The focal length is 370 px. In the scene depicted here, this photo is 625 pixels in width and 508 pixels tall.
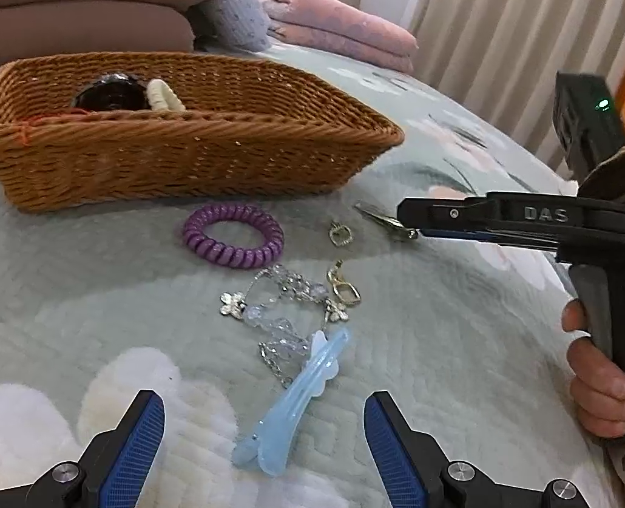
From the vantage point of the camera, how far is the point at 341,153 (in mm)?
241

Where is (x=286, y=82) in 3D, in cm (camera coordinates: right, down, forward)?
(-2.3, -17.6, 35.5)

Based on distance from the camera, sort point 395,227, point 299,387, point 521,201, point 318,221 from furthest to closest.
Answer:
point 395,227 → point 318,221 → point 521,201 → point 299,387

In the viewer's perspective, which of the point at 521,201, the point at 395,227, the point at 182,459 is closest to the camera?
the point at 182,459

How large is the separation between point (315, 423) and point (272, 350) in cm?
3.7

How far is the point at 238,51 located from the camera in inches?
28.74

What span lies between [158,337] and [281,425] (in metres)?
0.062

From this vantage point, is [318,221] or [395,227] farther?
[395,227]

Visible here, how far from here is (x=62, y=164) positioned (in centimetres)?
15.1

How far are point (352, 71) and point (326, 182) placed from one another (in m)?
0.843

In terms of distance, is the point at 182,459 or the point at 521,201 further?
the point at 521,201

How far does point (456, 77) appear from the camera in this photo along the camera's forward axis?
5.935ft

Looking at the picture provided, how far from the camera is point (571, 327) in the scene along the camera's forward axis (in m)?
0.186

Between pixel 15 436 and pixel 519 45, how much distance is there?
2104 mm

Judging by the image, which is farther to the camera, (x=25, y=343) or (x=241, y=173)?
(x=241, y=173)

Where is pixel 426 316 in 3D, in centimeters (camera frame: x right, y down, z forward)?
(6.7, 3.5, 21.1)

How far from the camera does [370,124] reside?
28.6 cm

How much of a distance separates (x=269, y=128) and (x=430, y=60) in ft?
7.216

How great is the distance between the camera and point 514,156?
831mm

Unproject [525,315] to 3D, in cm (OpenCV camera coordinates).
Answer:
(16.6, 4.2, 25.4)

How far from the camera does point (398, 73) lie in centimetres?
139.3

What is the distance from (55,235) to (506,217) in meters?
0.231

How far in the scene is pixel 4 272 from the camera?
136 millimetres
